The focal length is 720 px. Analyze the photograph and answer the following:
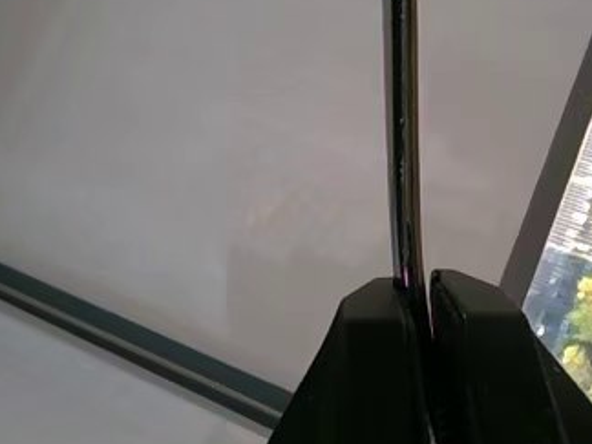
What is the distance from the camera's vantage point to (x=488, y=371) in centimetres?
7.1

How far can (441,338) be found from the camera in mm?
84

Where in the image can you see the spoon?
(399, 72)

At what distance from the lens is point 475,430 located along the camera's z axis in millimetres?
66

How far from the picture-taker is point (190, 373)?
29.43 inches

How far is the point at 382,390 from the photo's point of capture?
2.78 inches

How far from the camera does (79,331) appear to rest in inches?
30.78

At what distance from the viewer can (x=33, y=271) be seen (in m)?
0.805

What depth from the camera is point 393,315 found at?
0.082 meters
